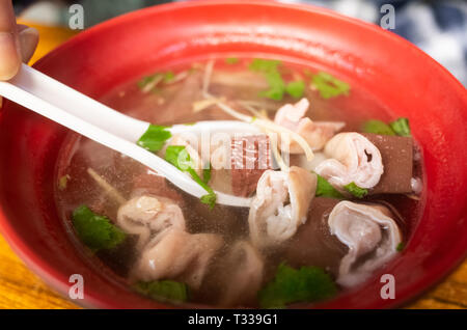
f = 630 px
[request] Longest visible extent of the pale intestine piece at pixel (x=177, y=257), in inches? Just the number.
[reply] 1.4
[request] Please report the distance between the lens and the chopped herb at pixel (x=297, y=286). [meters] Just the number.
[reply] 0.223
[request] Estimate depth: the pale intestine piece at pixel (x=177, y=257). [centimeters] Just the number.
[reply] 23.6
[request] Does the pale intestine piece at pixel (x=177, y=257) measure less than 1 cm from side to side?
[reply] Nope.
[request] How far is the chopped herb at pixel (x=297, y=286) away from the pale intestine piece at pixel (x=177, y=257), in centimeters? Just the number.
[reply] 4.6
